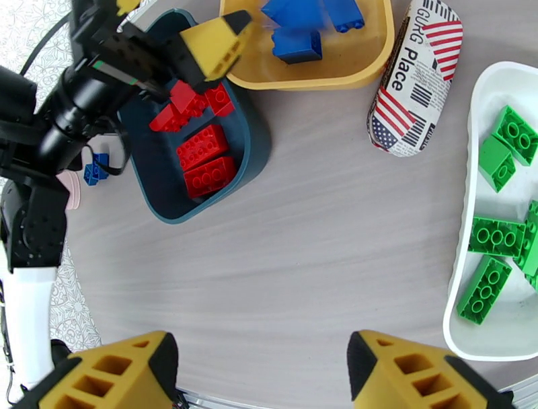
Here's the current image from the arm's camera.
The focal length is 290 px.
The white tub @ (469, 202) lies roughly 164 mm from the fingertips.
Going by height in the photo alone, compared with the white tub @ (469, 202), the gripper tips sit lower.
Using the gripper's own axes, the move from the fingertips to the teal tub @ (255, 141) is 12 mm left, 23 mm up and 189 mm forward.
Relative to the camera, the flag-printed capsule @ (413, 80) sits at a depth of 190 mm.
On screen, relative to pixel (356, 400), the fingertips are higher.
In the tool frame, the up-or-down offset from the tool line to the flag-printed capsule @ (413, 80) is 90 mm up.
